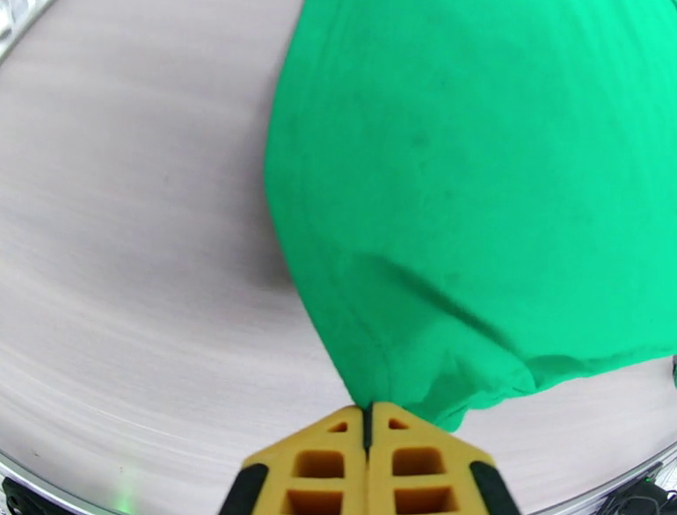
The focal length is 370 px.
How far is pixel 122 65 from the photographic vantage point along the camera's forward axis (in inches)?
4.47

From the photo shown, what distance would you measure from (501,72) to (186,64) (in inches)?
5.84

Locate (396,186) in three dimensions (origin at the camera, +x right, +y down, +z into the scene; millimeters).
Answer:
(24, -29, 149)

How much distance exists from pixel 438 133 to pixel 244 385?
136 millimetres

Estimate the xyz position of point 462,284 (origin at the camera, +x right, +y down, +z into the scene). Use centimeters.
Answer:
(5.7, 1.2, 16.3)

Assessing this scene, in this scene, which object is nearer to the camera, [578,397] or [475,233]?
[475,233]

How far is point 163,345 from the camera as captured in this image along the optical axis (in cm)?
13.4

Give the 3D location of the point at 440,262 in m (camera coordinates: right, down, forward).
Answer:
(0.045, 0.002, 0.159)

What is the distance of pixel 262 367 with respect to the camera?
0.145m

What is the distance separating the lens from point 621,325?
0.680 feet

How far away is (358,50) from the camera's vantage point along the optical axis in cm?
13.7

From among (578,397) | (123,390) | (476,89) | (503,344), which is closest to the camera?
(123,390)

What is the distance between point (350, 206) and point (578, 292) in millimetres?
151

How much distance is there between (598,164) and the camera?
0.179 m

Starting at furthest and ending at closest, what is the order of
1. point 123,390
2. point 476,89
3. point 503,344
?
point 503,344 → point 476,89 → point 123,390

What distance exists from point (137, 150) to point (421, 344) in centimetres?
14.5

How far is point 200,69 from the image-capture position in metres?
0.123

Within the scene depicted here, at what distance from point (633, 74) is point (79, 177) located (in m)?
0.351

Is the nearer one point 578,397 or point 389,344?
point 389,344

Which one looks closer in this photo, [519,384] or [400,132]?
[400,132]

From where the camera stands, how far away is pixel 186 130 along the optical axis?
126 mm

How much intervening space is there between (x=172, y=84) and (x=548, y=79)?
0.626 feet

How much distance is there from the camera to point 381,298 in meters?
0.155
